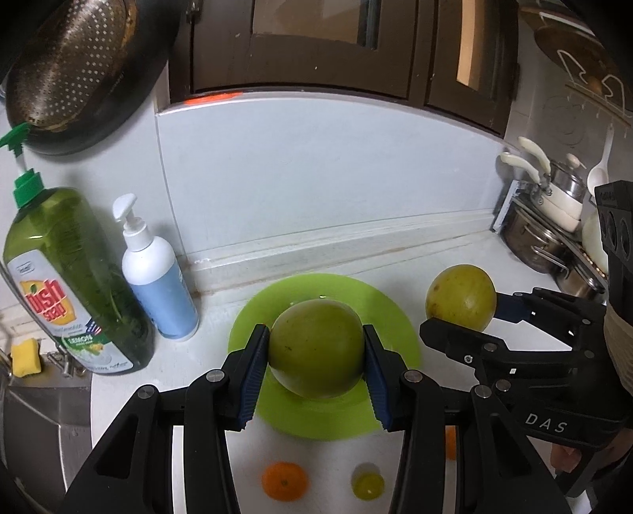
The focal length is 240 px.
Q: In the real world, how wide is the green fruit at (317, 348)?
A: About 4.2 centimetres.
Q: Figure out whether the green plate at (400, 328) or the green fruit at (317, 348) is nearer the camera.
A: Looks like the green fruit.
